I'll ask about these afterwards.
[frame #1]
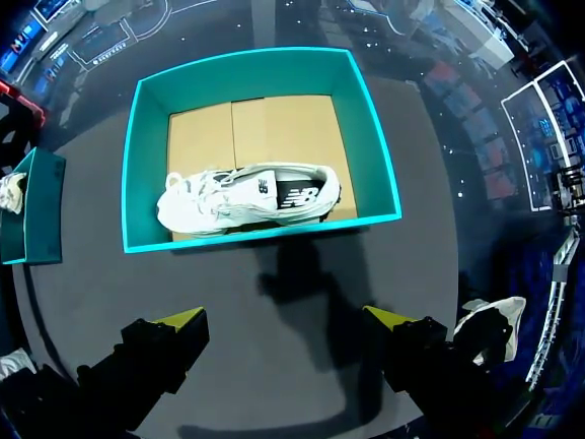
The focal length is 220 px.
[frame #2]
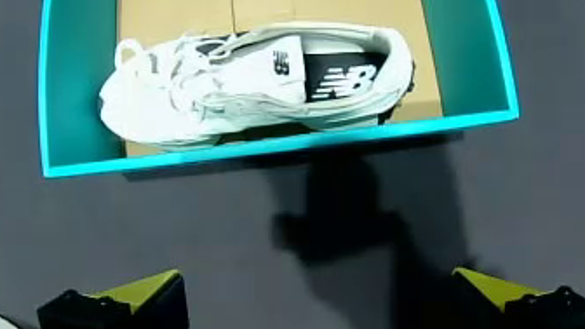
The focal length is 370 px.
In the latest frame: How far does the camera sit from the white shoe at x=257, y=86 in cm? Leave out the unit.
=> 27.4
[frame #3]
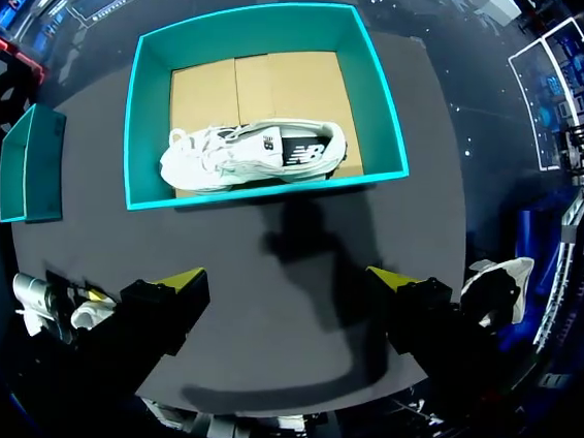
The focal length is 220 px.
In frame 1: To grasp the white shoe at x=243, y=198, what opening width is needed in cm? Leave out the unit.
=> 7.7
